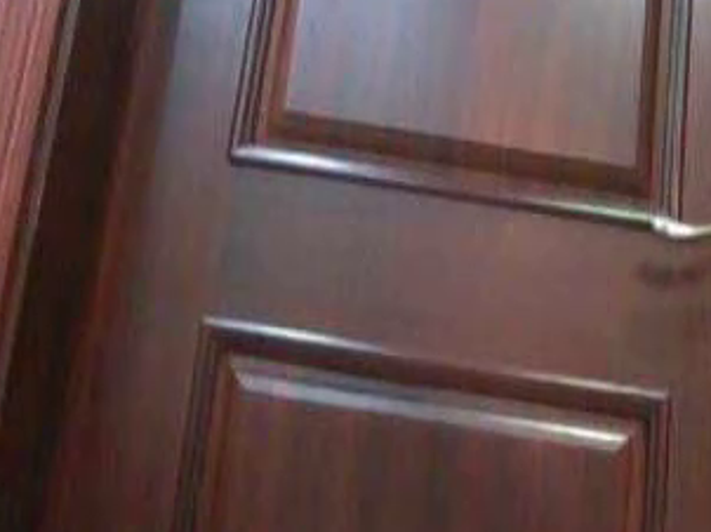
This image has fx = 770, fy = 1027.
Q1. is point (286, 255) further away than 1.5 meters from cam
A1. no

